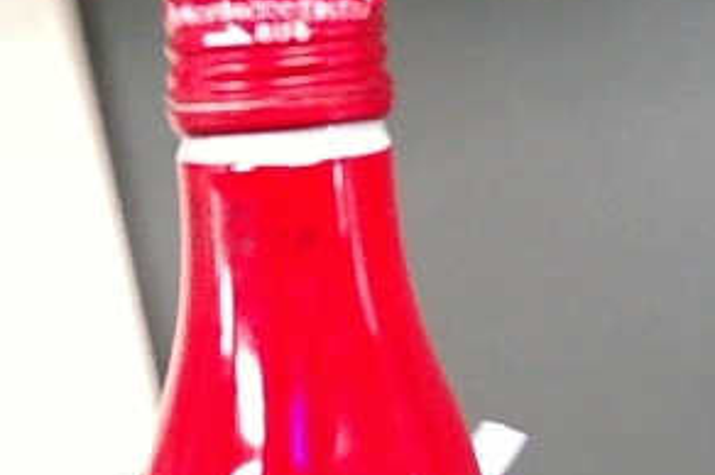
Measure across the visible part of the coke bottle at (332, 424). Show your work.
True span ~ 3.7 cm
Edge pixels: (160, 424), (464, 424)
Apparent span = 464 - 160 = 304 px
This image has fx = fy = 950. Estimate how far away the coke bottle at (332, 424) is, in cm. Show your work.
Distance from the camera = focal length * true span / apparent span = 950 * 3.7 / 304 = 11.6 cm
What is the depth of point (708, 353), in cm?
44.6
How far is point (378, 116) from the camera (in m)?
0.105
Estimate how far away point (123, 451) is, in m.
0.457
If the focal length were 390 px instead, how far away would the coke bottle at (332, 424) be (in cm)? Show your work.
Distance from the camera = focal length * true span / apparent span = 390 * 3.7 / 304 = 4.7 cm
